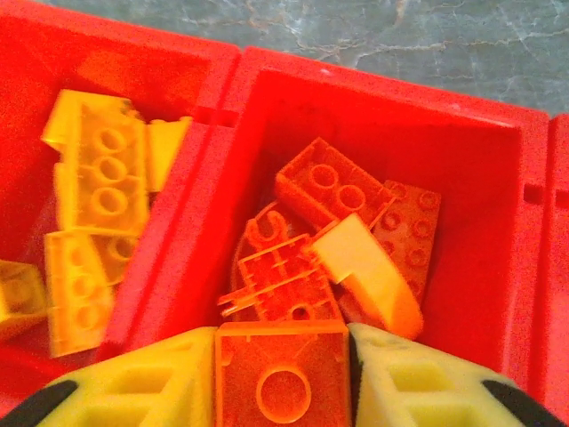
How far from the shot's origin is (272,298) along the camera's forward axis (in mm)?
148

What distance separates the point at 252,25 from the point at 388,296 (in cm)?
21.1

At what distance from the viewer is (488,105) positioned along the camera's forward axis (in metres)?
0.131

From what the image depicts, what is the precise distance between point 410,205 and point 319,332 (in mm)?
127

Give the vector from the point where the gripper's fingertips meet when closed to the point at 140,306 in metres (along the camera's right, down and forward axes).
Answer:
(-0.046, -0.005, 0.019)

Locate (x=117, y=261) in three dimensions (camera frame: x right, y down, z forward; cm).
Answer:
(-7.7, 2.3, 16.6)

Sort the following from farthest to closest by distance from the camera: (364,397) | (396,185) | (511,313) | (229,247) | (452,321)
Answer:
(396,185) → (229,247) → (452,321) → (511,313) → (364,397)

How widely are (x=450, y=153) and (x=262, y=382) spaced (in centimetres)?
12.4

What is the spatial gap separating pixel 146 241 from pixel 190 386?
2.51 inches

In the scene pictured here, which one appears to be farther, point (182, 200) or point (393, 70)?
point (393, 70)

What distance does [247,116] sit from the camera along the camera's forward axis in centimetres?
13.7

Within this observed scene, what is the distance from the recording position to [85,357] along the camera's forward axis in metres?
0.178

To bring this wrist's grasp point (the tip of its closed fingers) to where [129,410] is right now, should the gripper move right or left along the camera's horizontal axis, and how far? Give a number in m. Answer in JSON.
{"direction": "left", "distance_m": 0.027}

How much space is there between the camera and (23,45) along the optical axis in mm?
165

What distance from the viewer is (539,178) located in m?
0.120

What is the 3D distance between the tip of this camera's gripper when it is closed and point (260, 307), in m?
0.054

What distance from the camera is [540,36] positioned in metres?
0.232

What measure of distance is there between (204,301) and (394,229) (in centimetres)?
10.4

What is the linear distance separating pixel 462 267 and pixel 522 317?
0.133 ft

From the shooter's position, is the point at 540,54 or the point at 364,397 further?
the point at 540,54

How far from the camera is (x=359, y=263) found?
0.117 metres

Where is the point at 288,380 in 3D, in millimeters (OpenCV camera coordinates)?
(2, 39, 81)

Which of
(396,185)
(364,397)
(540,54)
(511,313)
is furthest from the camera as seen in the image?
(540,54)

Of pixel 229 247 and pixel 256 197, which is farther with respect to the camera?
pixel 256 197

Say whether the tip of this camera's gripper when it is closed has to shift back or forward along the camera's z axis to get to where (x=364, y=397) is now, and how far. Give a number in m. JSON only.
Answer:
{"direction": "back", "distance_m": 0.020}

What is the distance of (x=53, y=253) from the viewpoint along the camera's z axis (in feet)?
0.599

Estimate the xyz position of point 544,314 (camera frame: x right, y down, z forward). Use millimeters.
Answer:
(81, 31, 107)
